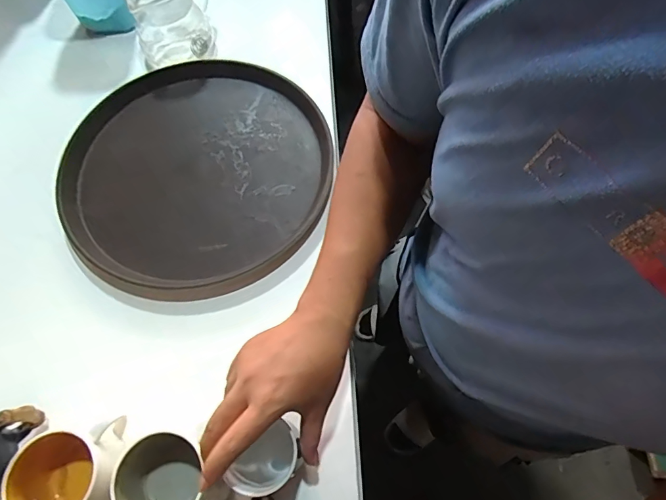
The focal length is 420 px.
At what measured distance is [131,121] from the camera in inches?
22.90

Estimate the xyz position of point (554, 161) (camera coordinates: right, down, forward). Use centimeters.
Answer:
(10.2, -4.0, 19.0)

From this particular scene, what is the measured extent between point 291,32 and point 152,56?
31.6 centimetres

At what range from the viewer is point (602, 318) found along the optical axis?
0.20m

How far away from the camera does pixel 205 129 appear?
1.915 ft

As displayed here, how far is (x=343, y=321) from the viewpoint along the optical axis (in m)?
0.34

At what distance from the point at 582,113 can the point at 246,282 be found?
1.284ft

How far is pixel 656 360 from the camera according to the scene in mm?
189

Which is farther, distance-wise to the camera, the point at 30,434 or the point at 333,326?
the point at 30,434

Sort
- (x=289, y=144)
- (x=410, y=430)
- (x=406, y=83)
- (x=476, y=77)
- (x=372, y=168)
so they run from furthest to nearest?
(x=410, y=430), (x=289, y=144), (x=372, y=168), (x=406, y=83), (x=476, y=77)

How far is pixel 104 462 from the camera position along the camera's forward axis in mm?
358

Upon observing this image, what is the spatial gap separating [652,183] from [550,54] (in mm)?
66

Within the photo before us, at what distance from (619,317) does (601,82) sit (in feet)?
0.36

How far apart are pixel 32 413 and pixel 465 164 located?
0.46 meters

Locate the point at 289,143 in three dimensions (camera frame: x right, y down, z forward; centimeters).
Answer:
(-5.6, -14.0, 57.1)

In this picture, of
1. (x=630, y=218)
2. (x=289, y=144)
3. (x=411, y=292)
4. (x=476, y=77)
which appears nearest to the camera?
(x=630, y=218)

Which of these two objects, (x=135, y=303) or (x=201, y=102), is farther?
(x=201, y=102)

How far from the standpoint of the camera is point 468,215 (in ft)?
0.84

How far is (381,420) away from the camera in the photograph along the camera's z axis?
49.20 inches

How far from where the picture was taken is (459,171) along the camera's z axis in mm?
252

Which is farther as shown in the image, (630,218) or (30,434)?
(30,434)

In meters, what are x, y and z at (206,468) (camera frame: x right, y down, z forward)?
(-0.092, 0.160, 0.298)

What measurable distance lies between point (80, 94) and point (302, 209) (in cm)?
38.8
